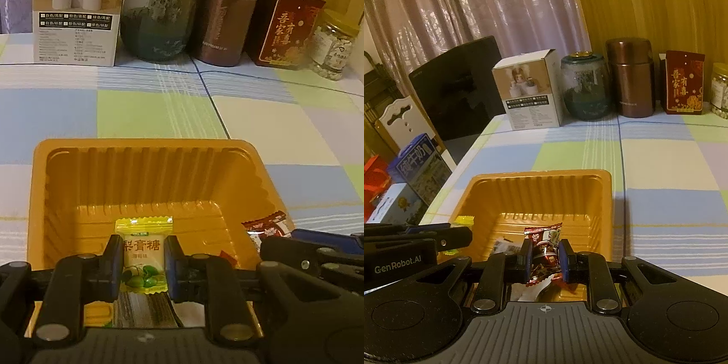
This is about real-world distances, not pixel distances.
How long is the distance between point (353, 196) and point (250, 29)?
37.9 cm

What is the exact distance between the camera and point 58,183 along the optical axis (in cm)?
25.8

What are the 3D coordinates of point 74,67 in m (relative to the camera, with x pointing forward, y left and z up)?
(0.451, 0.166, 0.181)

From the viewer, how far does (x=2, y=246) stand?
247mm

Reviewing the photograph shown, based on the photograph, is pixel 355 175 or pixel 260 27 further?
pixel 260 27

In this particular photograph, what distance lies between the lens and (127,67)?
1.582 ft

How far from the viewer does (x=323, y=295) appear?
78 millimetres

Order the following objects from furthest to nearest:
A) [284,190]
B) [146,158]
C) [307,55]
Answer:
[307,55] → [284,190] → [146,158]

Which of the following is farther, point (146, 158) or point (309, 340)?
point (146, 158)

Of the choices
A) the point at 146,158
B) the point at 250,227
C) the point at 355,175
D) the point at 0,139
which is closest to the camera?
the point at 250,227

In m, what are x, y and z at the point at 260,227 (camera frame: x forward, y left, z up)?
(0.199, -0.051, -0.029)

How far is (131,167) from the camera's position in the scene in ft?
0.944

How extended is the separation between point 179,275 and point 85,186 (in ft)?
0.669

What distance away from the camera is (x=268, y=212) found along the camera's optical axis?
27.8 cm

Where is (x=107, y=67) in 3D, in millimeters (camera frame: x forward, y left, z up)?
(469, 116, 184)

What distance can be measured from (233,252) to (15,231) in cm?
21.1

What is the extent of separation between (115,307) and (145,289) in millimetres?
91

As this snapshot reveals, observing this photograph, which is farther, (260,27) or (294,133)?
(260,27)

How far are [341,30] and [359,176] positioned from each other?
0.339 meters

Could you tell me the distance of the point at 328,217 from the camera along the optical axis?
1.187 feet

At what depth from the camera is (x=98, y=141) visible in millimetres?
269

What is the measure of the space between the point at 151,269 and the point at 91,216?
0.164 meters

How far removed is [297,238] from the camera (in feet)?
0.601
